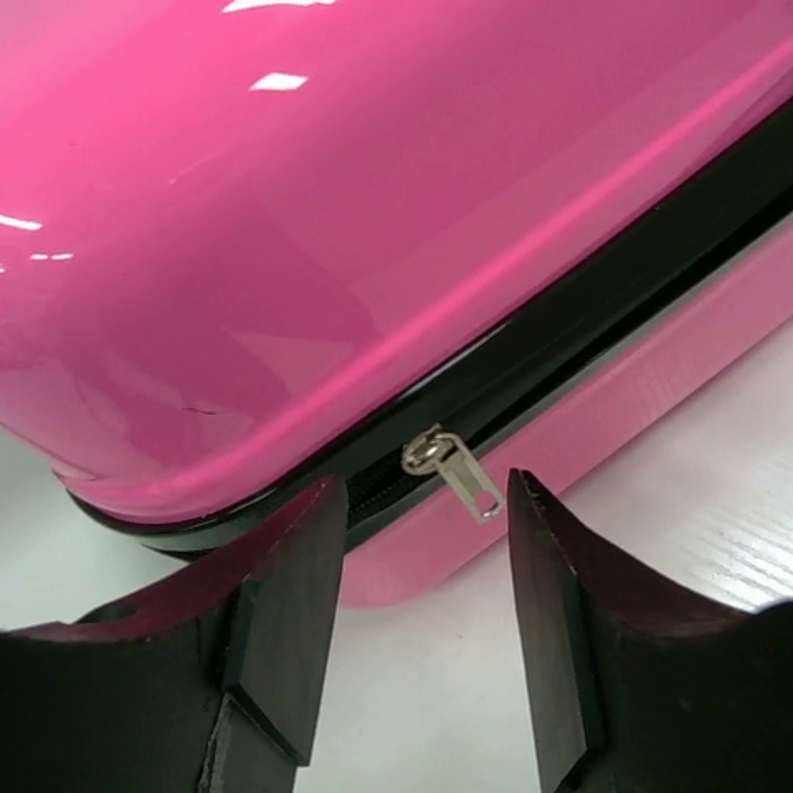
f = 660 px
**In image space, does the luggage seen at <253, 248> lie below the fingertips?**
No.

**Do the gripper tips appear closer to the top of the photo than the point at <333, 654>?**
Yes.

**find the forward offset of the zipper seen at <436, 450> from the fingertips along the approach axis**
0.025 m from the fingertips.

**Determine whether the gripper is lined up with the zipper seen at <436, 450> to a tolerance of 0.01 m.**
no

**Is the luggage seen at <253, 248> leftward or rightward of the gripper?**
My answer: left.

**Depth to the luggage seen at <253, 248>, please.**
Looks like 0.138 m.

